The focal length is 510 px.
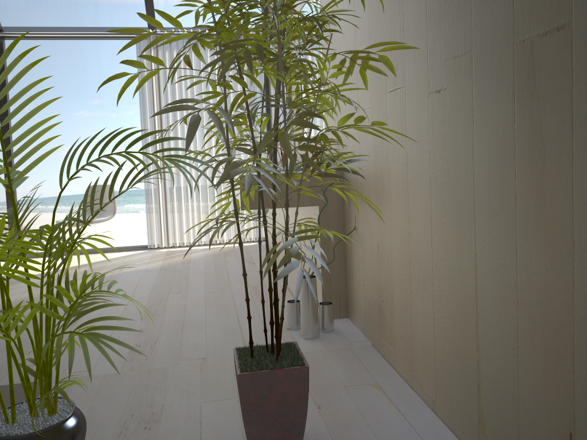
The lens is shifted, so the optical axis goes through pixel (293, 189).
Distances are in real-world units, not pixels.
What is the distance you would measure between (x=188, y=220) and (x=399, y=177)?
3.39m

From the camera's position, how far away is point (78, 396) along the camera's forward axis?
1887 millimetres

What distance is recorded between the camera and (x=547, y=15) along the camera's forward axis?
1036 mm

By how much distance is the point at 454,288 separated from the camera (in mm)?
1491

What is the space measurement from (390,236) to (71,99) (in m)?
14.1

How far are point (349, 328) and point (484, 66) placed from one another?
1.59m

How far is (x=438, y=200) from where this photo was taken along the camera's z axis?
5.13 feet

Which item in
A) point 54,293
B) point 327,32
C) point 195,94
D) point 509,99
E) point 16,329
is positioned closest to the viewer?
point 509,99

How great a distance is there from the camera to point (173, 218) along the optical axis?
16.1ft

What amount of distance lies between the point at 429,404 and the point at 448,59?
3.69ft

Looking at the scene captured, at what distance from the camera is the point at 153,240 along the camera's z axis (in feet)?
16.0

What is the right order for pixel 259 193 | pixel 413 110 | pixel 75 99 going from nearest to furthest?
1. pixel 259 193
2. pixel 413 110
3. pixel 75 99

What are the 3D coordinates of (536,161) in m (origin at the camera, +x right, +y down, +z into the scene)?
(0.52, -0.06, 1.09)

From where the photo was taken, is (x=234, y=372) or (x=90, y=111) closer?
(x=234, y=372)

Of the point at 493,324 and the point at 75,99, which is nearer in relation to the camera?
the point at 493,324

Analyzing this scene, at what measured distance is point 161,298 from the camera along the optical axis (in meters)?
3.18

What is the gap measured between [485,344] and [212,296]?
212 cm

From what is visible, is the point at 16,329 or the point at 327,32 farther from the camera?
the point at 327,32

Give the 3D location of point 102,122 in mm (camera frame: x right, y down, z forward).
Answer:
(-5465, -1907, 14505)

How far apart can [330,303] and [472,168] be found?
132 centimetres

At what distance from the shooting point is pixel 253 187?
1.48 meters

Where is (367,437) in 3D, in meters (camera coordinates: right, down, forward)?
(0.22, 0.75, 1.53)

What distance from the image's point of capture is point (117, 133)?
1.38m
